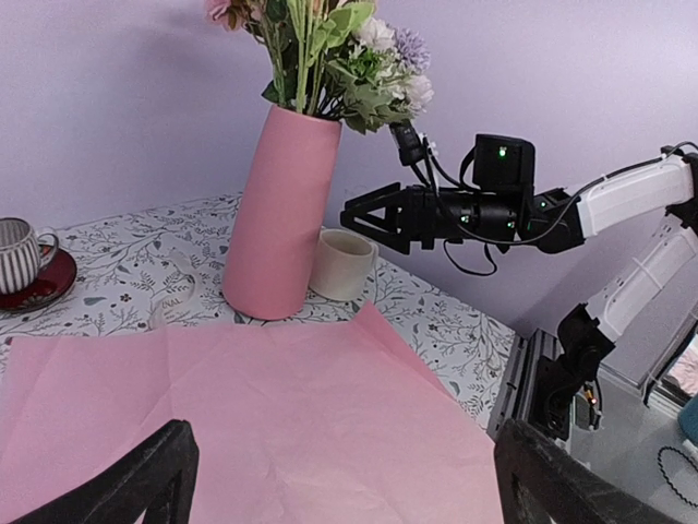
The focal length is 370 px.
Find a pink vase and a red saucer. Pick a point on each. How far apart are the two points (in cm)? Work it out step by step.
Pink vase: pixel (287, 191), depth: about 41.5 cm
Red saucer: pixel (55, 281), depth: about 39.3 cm
Offset in the image plane: about 34.0 cm
Depth offset = 41.5 - 39.3 = 2.2 cm
Straight-line distance = sqrt(offset in the image plane^2 + depth offset^2) = sqrt(34.0^2 + 2.2^2) = 34.1 cm
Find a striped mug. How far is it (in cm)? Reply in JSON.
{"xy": [23, 259], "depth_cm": 33.5}
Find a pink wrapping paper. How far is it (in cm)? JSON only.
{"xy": [323, 423], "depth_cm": 37.0}
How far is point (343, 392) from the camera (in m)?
0.419
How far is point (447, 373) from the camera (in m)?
0.504
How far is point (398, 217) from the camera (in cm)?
37.1
